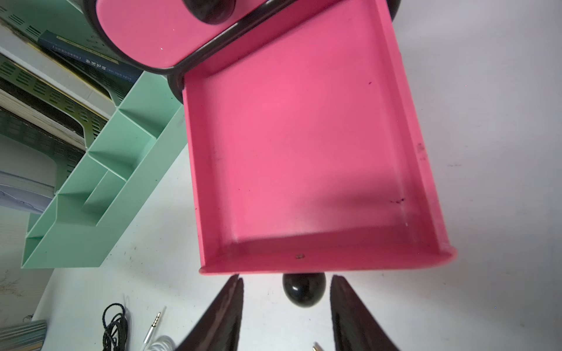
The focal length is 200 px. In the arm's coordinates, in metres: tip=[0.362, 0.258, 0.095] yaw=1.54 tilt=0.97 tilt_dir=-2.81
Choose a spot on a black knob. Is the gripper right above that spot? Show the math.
Black knob: at (303, 285)
Going straight down, the gripper lands at: (313, 282)
Gap right in the picture ≈ -0.007 m
Gap up in the picture ≈ -0.001 m
Picture right, in the arm's axes = (cos(yaw), sin(yaw)) = (cos(1.54), sin(1.54)) = (0.031, 1.000)
Picture up, in the arm's axes = (-sin(yaw), cos(yaw)) = (-1.000, 0.031)
Move = gap right × picture right + gap up × picture up = -0.007 × (0.031, 1.000) + (-0.001) × (-1.000, 0.031) = (0.001, -0.007) m
Goal = tip + move = (0.362, 0.258) + (0.001, -0.007) = (0.363, 0.251) m
Length of the move = √(0.001² + (-0.007)²) = 0.007 m
Lined up (within 0.02 m)? 0.007 < 0.02, so yes
